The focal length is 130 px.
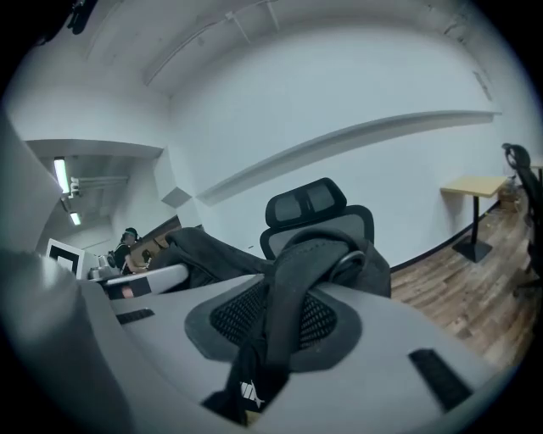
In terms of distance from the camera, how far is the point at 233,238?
4.292 ft

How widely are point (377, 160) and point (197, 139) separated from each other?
1662mm

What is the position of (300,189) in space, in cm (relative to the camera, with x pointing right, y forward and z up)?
(11.6, 55.1, 11.1)

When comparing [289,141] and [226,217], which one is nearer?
[289,141]

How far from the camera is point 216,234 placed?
4.344 ft

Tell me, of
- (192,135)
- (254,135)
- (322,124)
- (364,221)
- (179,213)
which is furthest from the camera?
(179,213)

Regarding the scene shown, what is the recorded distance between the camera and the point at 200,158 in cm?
110.1

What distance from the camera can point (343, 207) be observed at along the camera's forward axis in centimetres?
45.1

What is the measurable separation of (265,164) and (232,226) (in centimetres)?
70.6

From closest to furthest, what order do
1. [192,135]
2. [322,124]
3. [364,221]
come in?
[364,221] < [322,124] < [192,135]

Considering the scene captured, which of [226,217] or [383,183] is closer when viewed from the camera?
[383,183]

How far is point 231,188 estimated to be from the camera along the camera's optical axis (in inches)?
47.34

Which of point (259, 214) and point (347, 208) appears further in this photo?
point (259, 214)

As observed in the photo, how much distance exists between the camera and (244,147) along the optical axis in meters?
0.97

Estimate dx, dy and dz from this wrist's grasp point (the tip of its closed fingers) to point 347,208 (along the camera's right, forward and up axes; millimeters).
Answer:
(293, 354, 78)

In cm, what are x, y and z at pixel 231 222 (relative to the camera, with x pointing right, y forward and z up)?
(-44.7, 128.0, -8.3)

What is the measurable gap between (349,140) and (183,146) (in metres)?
1.63

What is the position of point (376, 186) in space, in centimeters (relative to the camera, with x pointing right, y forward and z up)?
(81.4, 85.2, 22.8)

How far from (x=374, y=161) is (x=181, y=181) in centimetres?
174.9

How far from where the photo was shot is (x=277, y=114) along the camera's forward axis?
84.3cm

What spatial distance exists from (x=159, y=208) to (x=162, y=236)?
65.5cm

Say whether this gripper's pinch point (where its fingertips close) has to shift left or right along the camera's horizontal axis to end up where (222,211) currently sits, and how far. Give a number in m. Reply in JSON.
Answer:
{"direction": "left", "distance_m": 0.536}

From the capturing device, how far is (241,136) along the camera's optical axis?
953 mm

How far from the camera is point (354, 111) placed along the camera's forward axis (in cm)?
69.1

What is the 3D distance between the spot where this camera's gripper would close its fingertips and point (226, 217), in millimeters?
1272

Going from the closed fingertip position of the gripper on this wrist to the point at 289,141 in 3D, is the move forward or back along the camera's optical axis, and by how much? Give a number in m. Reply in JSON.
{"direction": "forward", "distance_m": 0.763}

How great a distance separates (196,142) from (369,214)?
1519 millimetres
